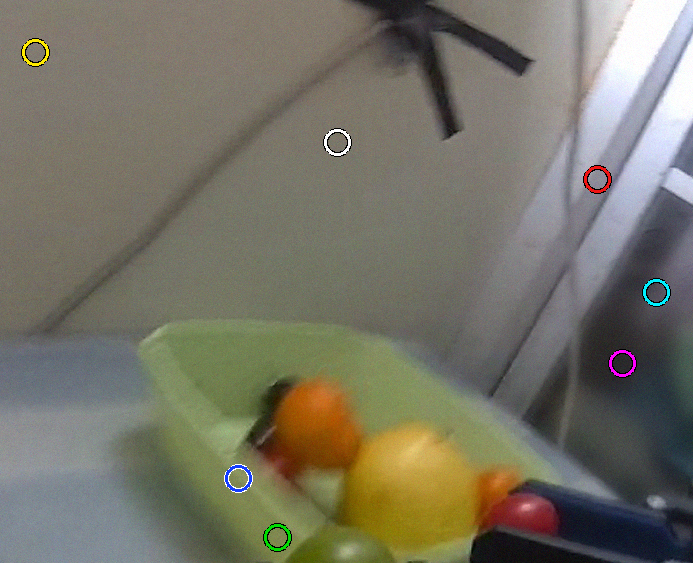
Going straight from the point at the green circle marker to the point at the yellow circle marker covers 25.5 centimeters.
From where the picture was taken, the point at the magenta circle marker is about 61.4 centimeters away.
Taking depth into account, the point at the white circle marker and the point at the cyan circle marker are 34.4 centimeters apart.
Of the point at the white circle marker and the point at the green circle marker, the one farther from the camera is the point at the white circle marker.
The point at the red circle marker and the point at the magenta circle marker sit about 17.9 centimeters from each other.
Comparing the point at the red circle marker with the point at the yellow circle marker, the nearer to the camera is the point at the yellow circle marker.
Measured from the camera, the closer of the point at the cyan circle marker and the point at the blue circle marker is the point at the blue circle marker.
